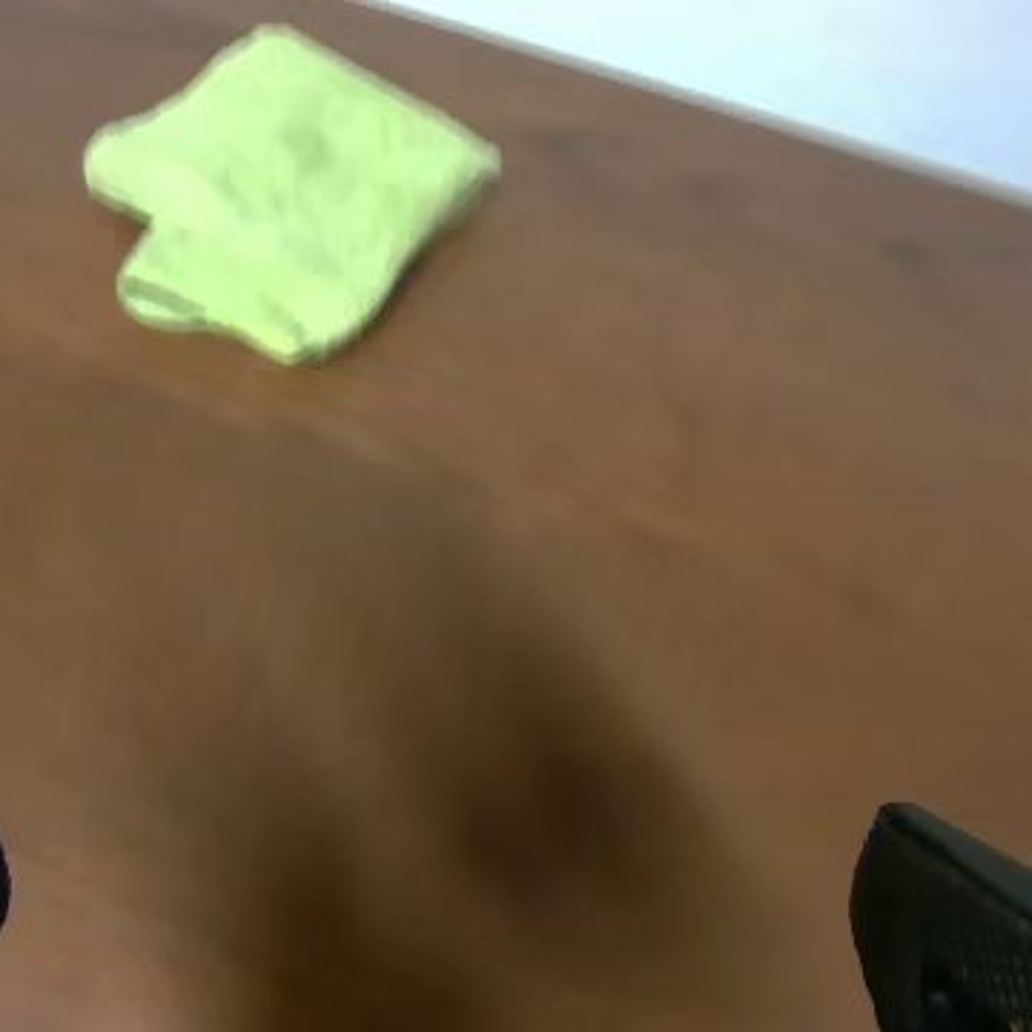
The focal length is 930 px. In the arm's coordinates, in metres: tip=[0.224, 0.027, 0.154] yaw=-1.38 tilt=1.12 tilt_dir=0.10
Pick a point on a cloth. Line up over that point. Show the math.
Cloth: at (293, 173)
Spot straight below the gripper: below the image
Offset right in the image: about -0.030 m
Offset up in the image: about 0.321 m
Image right, in the arm's axes = (cos(yaw), sin(yaw)) = (cos(-1.38), sin(-1.38)) = (0.190, -0.982)
Image up, in the arm's axes = (-sin(yaw), cos(yaw)) = (0.982, 0.190)
Move = offset right * image right + offset up * image up = -0.030 * (0.190, -0.982) + 0.321 * (0.982, 0.190) = (0.310, 0.090) m
Target = tip + move = (0.224, 0.027) + (0.310, 0.090) = (0.534, 0.117) m
Length of the move = sqrt(0.310^2 + 0.090^2) = 0.323 m
Lined up to begin with (within 0.02 m)? 0.323 >= 0.02, so no
